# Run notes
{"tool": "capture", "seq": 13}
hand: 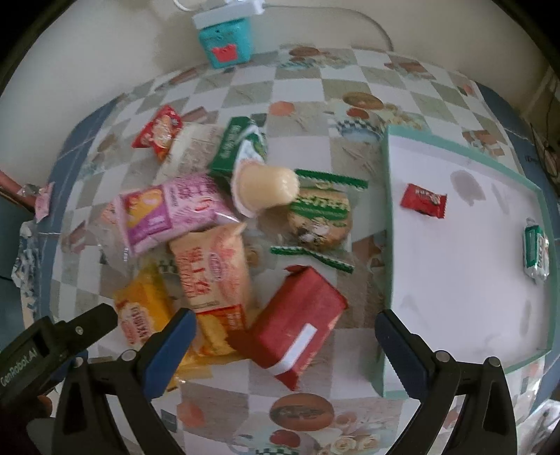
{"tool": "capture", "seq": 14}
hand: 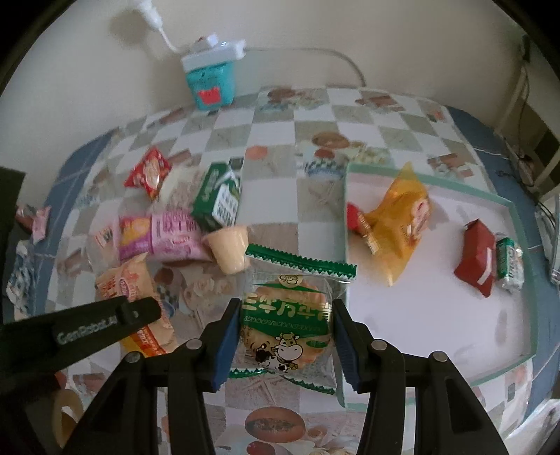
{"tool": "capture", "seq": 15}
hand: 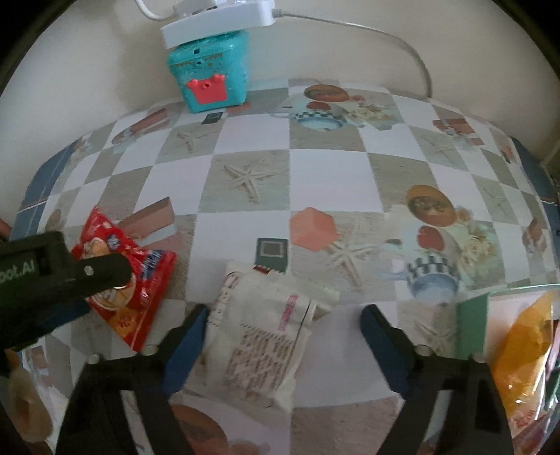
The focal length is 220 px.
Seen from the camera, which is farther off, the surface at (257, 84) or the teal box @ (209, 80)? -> The surface at (257, 84)
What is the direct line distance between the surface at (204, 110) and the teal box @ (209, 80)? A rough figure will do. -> About 4 cm
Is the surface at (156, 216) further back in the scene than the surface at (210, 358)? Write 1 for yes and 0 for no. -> 1
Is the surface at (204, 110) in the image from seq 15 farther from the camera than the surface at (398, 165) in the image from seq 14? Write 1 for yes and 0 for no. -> 0
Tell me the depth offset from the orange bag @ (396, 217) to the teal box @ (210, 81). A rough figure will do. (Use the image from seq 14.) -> About 12 cm
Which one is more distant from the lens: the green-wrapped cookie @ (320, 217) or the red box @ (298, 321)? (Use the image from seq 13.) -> The green-wrapped cookie
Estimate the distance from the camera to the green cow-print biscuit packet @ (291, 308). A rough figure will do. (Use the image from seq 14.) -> About 10 cm
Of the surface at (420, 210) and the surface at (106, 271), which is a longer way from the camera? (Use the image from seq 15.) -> The surface at (420, 210)
